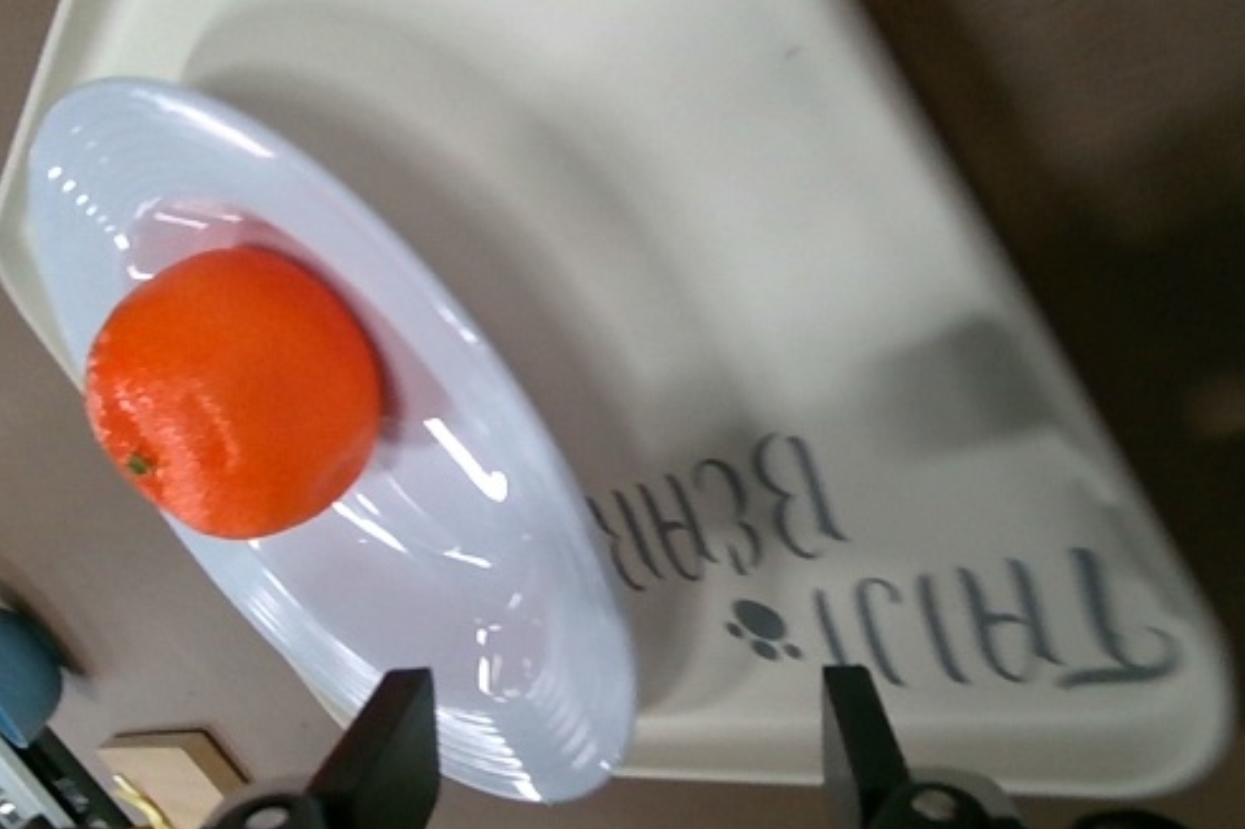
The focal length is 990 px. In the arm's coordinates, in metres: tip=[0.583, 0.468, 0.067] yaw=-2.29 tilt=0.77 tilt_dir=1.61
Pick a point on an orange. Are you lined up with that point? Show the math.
Orange: at (234, 381)
Going straight down, the gripper lands at: (808, 489)
Gap right in the picture ≈ -0.126 m
Gap up in the picture ≈ 0.006 m
Picture right, in the arm's axes = (cos(yaw), sin(yaw)) = (cos(-2.29), sin(-2.29)) = (-0.659, -0.752)
Picture up, in the arm's axes = (-sin(yaw), cos(yaw)) = (0.752, -0.659)
Move = gap right · picture right + gap up · picture up = -0.126 · (-0.659, -0.752) + 0.006 · (0.752, -0.659) = (0.088, 0.091) m
Goal = tip + move = (0.583, 0.468) + (0.088, 0.091) = (0.671, 0.559) m
Length of the move = √(0.088² + 0.091²) = 0.127 m
Lined up (within 0.02 m)? 0.127 ≥ 0.02, so no
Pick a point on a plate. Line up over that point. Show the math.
Plate: at (452, 564)
Going straight down, the gripper lands at: (808, 489)
Gap right in the picture ≈ -0.112 m
Gap up in the picture ≈ -0.083 m
Picture right, in the arm's axes = (cos(yaw), sin(yaw)) = (cos(-2.29), sin(-2.29)) = (-0.659, -0.752)
Picture up, in the arm's axes = (-sin(yaw), cos(yaw)) = (0.752, -0.659)
Move = gap right · picture right + gap up · picture up = -0.112 · (-0.659, -0.752) + (-0.083) · (0.752, -0.659) = (0.011, 0.139) m
Goal = tip + move = (0.583, 0.468) + (0.011, 0.139) = (0.594, 0.607) m
Length of the move = √(0.011² + 0.139²) = 0.139 m
Already lined up (within 0.02 m)? 0.139 ≥ 0.02, so no
